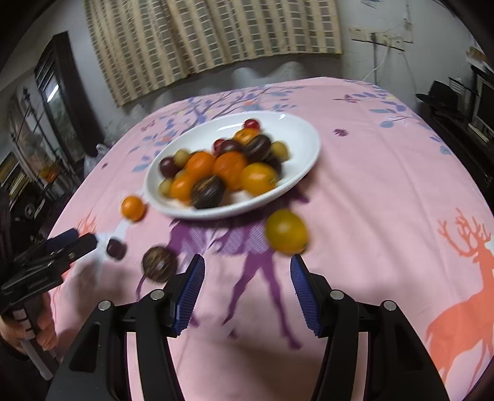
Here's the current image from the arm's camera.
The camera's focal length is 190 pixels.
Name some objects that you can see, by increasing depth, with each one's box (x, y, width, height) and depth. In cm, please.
1. dark purple grape: [142, 246, 36, 37]; 16.9 cm
2. small orange fruit: [241, 162, 38, 34]; 18.4 cm
3. dark purple grape: [106, 238, 21, 22]; 20.1 cm
4. small orange fruit: [212, 151, 35, 41]; 20.8 cm
5. small orange fruit: [170, 172, 28, 33]; 20.8 cm
6. small orange fruit: [185, 151, 31, 30]; 22.5 cm
7. small orange fruit: [121, 196, 25, 26]; 23.3 cm
8. dark purple grape: [218, 139, 25, 16]; 23.4 cm
9. dark purple grape: [159, 157, 22, 21]; 25.0 cm
10. white plate: [144, 111, 176, 109]; 25.4 cm
11. small orange fruit: [233, 128, 27, 18]; 26.0 cm
12. red cherry tomato: [243, 119, 17, 11]; 30.1 cm

